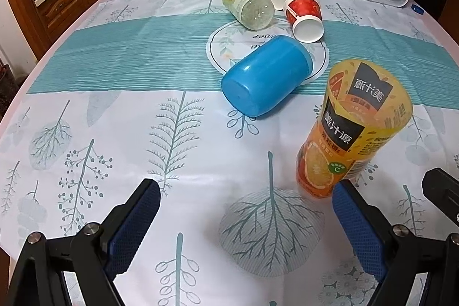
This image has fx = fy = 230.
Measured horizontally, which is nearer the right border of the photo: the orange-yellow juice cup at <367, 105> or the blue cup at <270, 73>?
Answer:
the orange-yellow juice cup
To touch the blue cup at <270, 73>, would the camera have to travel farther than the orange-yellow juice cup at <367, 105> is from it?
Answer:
yes
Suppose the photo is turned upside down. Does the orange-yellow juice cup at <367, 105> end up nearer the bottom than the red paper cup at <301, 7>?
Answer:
no
